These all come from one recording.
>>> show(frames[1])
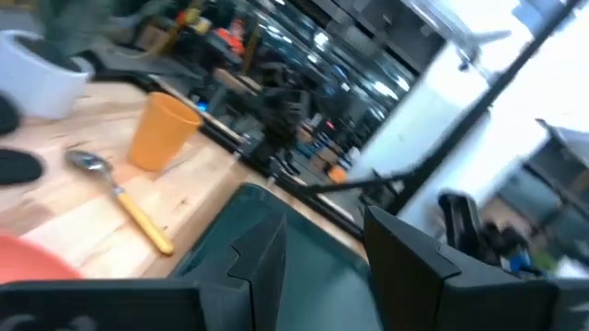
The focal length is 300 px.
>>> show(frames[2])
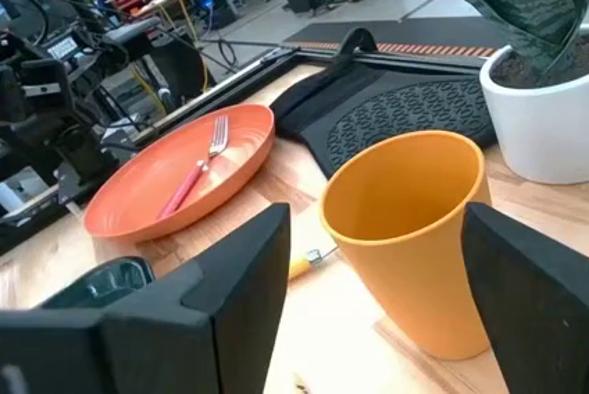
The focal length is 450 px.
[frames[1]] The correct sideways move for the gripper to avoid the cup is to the right.
